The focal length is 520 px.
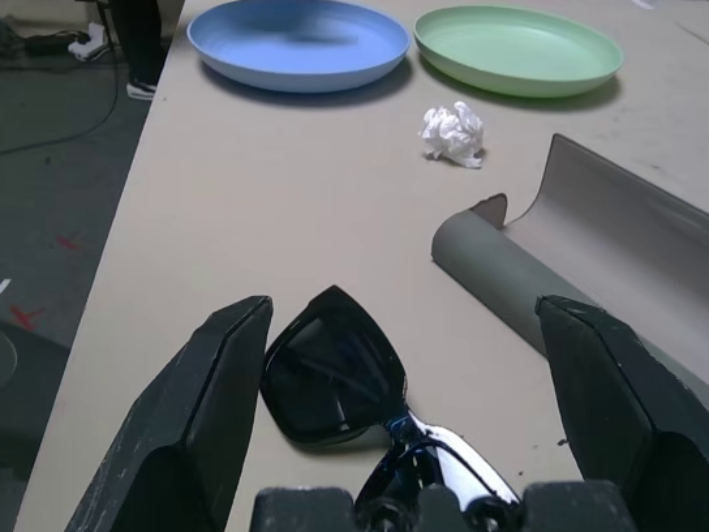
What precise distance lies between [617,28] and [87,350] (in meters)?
0.645

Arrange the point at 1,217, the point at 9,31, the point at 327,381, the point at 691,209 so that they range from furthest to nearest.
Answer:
1. the point at 9,31
2. the point at 1,217
3. the point at 691,209
4. the point at 327,381

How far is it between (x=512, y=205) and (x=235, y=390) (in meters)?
0.255

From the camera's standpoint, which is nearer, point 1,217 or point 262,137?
point 262,137

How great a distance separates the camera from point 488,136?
37.6 centimetres

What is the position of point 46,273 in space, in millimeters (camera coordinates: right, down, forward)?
(-718, 17, 1189)

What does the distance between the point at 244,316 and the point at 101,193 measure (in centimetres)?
150.4

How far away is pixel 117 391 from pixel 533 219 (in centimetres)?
23.0

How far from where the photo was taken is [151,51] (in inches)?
64.83

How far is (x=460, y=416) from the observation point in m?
0.199

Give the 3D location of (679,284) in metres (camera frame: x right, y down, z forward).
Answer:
(0.159, 0.009, 0.250)

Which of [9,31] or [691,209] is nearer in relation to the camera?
[691,209]

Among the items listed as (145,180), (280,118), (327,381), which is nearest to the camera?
(327,381)

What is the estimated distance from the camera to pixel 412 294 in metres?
0.248

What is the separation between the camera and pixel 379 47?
18.81 inches

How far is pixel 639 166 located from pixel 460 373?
0.243 meters

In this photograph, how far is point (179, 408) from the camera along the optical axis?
8.1cm

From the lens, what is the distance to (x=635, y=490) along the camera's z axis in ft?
0.267

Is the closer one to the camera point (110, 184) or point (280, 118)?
point (280, 118)

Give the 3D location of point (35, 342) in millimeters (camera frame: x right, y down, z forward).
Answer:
(-239, 57, 382)

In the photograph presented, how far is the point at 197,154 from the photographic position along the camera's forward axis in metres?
0.324

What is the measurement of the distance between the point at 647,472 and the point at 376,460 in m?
0.115

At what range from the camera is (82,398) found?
0.189 metres
